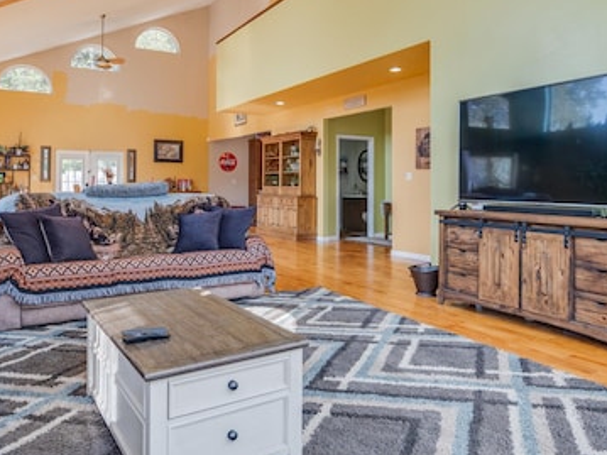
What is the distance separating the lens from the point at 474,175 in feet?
13.3

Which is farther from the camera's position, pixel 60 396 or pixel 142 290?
pixel 142 290

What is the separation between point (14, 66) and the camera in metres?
9.39

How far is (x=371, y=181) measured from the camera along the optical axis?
28.3 feet

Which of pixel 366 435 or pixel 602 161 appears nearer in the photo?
pixel 366 435

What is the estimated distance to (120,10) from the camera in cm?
848

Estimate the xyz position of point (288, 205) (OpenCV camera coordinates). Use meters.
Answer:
(-0.28, -0.41, 8.65)

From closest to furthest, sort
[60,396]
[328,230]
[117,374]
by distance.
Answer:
1. [117,374]
2. [60,396]
3. [328,230]

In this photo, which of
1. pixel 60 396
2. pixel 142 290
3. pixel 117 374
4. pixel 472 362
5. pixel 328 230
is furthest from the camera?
pixel 328 230

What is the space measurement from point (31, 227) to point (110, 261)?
617mm

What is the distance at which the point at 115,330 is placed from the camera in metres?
1.97

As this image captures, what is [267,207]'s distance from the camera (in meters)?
9.39

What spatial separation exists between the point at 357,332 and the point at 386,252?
12.0 ft

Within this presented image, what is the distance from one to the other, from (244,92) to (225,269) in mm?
4607

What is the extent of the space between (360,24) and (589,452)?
4.51 meters

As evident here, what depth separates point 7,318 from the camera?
11.0 ft

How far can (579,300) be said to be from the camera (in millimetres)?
3233

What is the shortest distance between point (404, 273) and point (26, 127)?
8110 mm

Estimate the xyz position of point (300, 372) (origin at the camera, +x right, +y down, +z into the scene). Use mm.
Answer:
(-16, 524, 1878)

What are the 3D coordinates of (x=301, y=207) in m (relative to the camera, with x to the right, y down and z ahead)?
(-0.04, -0.37, 8.38)

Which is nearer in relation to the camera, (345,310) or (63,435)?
(63,435)

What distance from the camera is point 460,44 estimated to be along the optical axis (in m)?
4.22

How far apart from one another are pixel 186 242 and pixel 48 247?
104 centimetres
